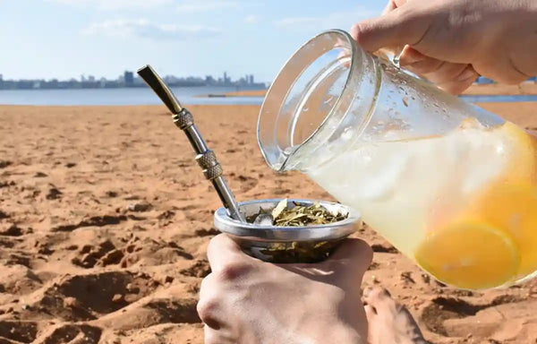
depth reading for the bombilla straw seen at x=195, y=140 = 62cm
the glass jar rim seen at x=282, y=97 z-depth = 68cm
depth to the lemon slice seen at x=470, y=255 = 64cm
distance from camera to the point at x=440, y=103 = 68cm
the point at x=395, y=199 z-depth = 64cm
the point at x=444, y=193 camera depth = 63cm
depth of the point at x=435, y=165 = 64cm
